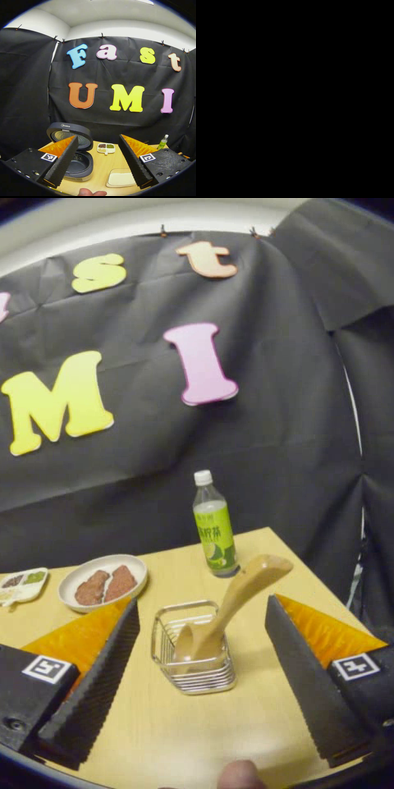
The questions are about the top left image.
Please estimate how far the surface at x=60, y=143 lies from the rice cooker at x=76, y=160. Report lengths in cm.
Estimated: 45.4 centimetres.

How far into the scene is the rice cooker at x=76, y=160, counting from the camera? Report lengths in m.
Looks like 0.382 metres.

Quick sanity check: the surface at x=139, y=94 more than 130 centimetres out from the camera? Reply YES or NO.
NO

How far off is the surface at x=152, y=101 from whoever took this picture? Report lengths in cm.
Somewhere near 74.0 centimetres.

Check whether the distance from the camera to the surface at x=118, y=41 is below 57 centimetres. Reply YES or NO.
NO

